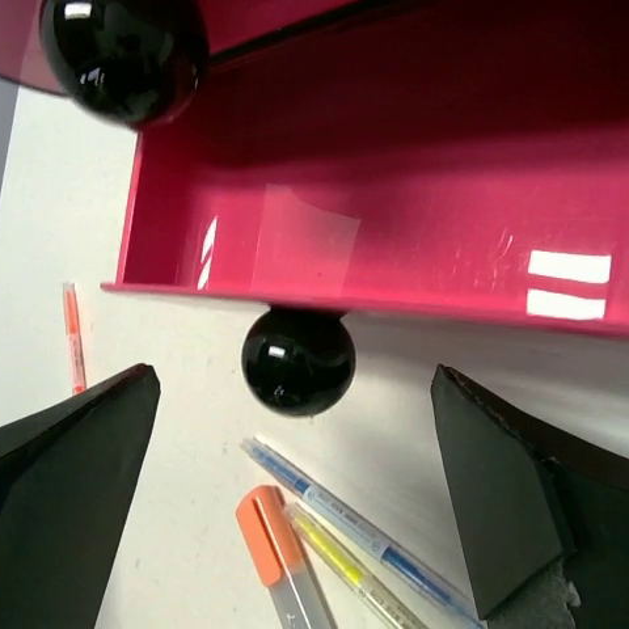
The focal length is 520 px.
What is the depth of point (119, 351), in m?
0.393
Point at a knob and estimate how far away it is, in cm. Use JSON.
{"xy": [296, 361], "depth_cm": 12.8}
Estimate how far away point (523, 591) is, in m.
0.087
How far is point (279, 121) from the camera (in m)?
0.176
